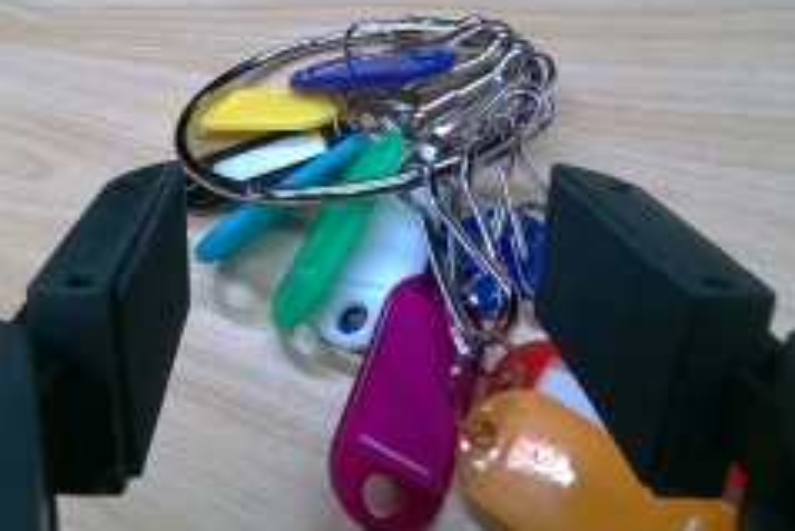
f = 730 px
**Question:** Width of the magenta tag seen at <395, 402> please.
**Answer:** Roughly 18 mm

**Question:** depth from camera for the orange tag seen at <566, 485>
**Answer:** Roughly 111 mm

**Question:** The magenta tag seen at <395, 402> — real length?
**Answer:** Roughly 38 mm

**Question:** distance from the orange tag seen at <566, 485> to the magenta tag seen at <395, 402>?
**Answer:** Roughly 29 mm

